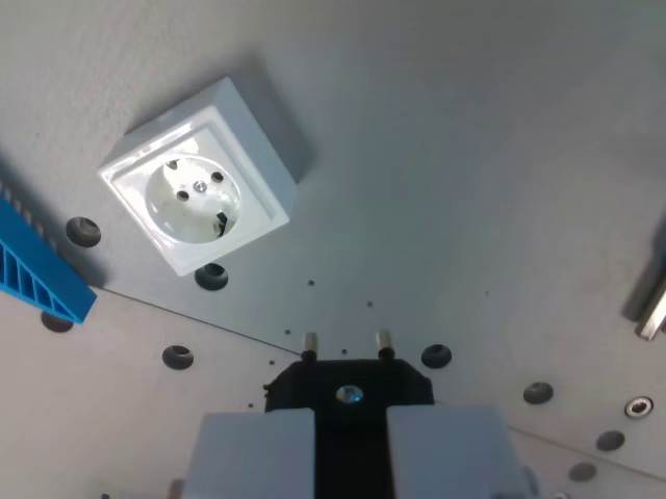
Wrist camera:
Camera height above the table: 0.304m
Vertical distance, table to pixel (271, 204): 0.047m
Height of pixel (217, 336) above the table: 0.000m
